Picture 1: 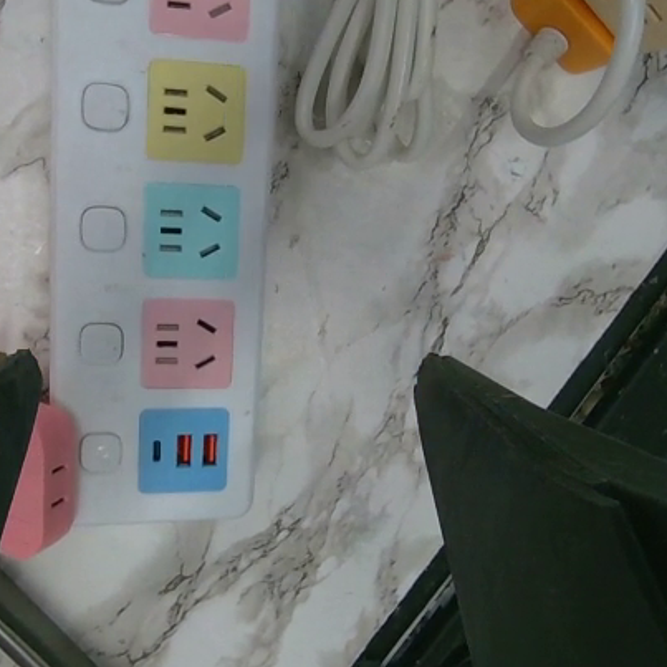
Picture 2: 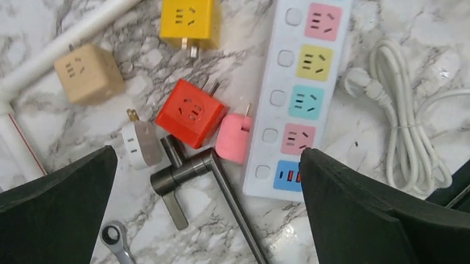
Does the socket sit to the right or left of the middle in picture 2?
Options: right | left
right
